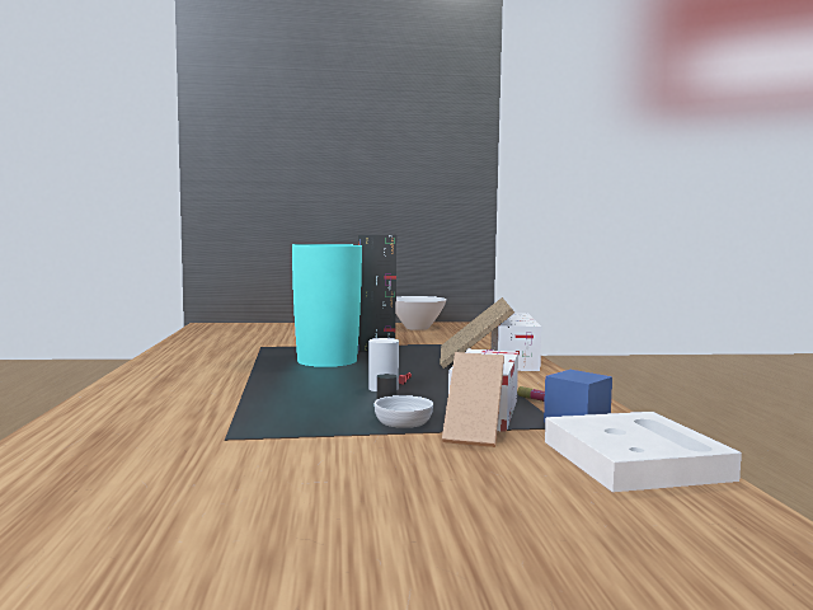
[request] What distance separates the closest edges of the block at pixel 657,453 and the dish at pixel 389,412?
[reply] 4 inches
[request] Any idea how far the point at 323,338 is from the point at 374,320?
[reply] 5 inches
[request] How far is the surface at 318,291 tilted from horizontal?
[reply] 88 degrees
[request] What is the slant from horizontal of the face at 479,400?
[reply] 49 degrees
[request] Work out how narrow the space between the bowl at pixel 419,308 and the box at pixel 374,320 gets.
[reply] 5 inches
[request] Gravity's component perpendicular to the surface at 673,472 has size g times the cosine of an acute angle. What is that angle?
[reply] 90 degrees
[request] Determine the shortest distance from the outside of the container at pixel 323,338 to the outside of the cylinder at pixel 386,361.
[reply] 4 inches
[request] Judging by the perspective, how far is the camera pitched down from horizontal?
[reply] 6 degrees
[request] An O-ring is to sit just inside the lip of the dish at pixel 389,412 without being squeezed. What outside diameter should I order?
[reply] 2 inches
